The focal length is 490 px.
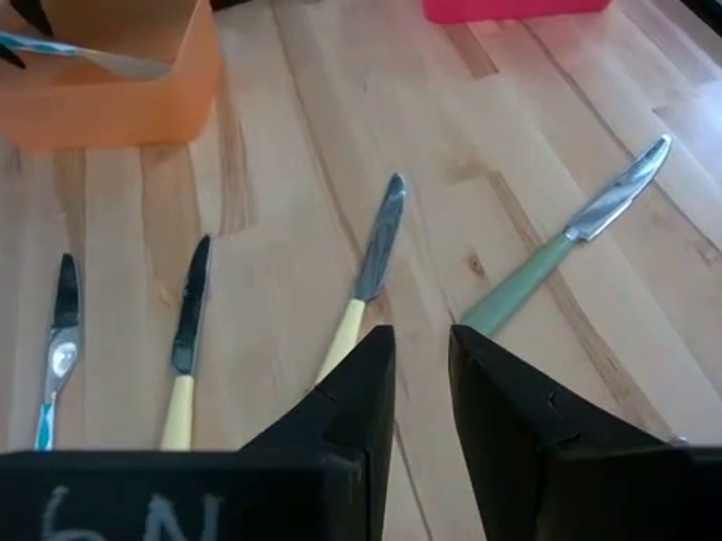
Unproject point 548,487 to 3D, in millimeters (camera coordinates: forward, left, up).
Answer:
(61, -24, -27)

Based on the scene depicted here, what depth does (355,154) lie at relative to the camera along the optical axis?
379 millimetres

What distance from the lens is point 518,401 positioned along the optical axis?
2.77 inches

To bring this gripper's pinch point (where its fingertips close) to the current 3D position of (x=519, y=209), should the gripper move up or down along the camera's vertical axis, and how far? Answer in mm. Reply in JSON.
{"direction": "up", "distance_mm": 60}

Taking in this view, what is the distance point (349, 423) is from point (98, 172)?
414 mm

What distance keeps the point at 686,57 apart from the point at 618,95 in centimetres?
7.4

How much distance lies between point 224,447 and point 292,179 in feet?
0.639

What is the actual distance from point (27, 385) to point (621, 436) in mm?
358

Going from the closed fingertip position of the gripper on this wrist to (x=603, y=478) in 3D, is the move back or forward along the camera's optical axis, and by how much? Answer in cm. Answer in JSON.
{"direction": "back", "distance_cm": 6.0}

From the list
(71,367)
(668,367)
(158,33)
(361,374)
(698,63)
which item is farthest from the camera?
(158,33)

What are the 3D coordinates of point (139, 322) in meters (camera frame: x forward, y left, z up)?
(0.331, 0.146, -0.034)

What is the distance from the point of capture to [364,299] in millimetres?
313

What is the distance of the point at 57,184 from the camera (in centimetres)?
40.5

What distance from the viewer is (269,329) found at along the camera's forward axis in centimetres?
31.5

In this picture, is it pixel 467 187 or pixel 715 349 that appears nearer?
pixel 715 349

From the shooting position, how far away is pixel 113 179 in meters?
0.400

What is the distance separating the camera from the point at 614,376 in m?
0.271

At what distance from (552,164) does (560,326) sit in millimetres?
127

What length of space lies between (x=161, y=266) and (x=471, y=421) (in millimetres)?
308

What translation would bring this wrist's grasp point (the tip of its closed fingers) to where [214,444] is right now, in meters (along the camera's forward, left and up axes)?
(0.175, 0.099, -0.081)

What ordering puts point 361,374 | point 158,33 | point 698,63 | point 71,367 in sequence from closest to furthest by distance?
point 361,374, point 71,367, point 698,63, point 158,33

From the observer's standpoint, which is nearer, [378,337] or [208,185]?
[378,337]

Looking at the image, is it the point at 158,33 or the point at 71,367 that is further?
the point at 158,33

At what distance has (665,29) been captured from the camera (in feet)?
1.322

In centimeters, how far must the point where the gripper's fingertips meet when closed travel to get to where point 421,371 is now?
18.5

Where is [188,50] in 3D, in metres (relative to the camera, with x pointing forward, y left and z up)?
(0.371, 0.128, 0.165)

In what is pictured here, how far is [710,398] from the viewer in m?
0.258
